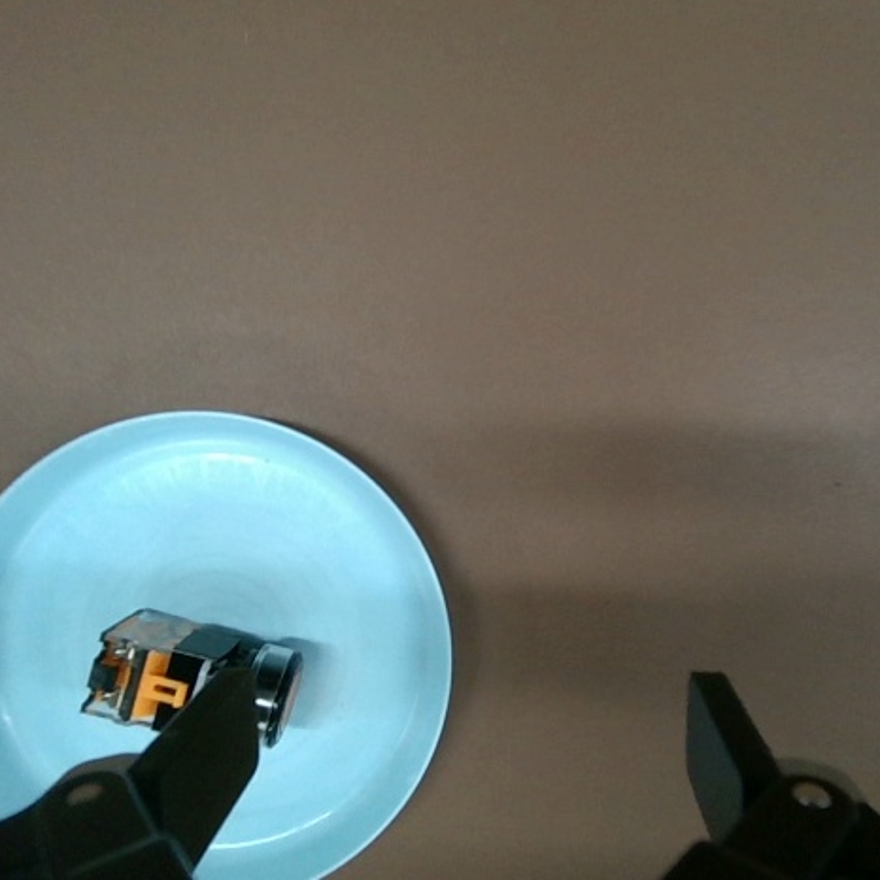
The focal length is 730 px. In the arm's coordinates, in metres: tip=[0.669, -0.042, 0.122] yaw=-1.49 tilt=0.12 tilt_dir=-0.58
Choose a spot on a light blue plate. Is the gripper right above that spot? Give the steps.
Light blue plate: at (229, 520)
Where the gripper would land: (468, 594)
Gap right in the image ≈ -0.091 m
Gap up in the image ≈ 0.033 m
Image right, in the arm's axes = (cos(yaw), sin(yaw)) = (cos(-1.49), sin(-1.49)) = (0.081, -0.997)
Image up, in the arm's axes = (-sin(yaw), cos(yaw)) = (0.997, 0.081)
Move = gap right × image right + gap up × image up = -0.091 × (0.081, -0.997) + 0.033 × (0.997, 0.081) = (0.026, 0.093) m
Target = tip + move = (0.669, -0.042) + (0.026, 0.093) = (0.695, 0.051) m
Length of the move = √(0.026² + 0.093²) = 0.097 m
Lined up (within 0.02 m)? 0.097 ≥ 0.02, so no
